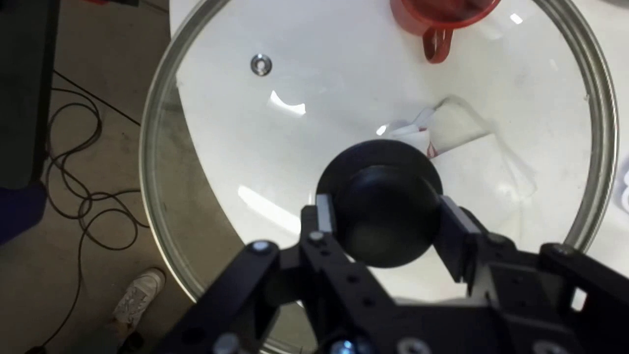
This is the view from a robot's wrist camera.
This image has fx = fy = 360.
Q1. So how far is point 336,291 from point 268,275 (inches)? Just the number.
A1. 1.0

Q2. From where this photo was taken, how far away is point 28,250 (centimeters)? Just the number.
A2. 142.5

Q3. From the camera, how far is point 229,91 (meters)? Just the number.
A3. 0.410

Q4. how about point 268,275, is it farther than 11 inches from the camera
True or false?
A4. False.

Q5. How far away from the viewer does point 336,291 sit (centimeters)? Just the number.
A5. 9.3

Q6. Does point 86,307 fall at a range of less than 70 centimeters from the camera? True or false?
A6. False.

